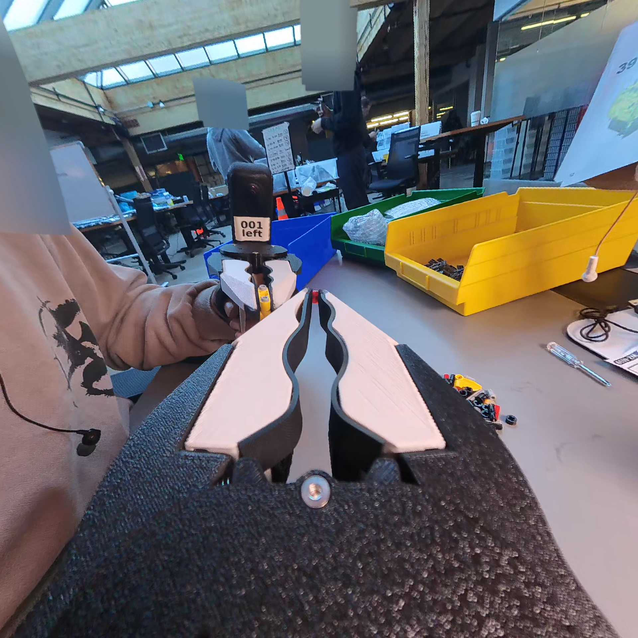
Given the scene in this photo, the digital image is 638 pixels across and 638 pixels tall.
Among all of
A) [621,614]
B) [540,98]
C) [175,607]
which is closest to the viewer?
[175,607]

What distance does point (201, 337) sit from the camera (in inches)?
14.75

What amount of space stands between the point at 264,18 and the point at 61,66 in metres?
2.96

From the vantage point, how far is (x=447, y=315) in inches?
14.77

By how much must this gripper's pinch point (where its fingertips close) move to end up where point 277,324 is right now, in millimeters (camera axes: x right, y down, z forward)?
(-16, 16, -47)

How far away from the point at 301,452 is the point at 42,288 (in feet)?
1.00

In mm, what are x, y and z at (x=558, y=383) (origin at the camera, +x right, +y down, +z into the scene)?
(218, 59, 244)

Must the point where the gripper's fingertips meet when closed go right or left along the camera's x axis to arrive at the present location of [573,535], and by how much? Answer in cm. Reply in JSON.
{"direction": "right", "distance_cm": 14.7}

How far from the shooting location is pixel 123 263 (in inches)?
139.74

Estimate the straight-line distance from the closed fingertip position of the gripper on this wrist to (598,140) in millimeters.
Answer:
296

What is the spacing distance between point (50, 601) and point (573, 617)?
80 mm

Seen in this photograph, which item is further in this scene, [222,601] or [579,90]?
[579,90]

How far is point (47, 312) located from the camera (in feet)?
0.87

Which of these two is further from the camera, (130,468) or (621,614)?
(621,614)

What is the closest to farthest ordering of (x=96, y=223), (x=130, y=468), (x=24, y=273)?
(x=130, y=468)
(x=24, y=273)
(x=96, y=223)

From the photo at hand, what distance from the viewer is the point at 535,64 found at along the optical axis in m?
4.01

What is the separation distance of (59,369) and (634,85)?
21.37 inches

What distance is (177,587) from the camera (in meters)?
0.04

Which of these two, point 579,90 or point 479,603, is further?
point 579,90

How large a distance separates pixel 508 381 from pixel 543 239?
19.1cm

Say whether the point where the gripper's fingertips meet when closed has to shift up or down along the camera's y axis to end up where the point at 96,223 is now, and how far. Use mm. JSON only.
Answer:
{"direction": "up", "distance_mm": 960}

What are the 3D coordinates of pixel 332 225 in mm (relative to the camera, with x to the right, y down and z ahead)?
(34, -232, 667)

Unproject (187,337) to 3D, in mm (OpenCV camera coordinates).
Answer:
(-184, 26, 373)

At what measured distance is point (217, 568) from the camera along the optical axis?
4.2 cm

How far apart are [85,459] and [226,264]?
20.9 cm

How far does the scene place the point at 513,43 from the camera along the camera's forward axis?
4342 millimetres

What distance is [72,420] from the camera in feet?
0.79
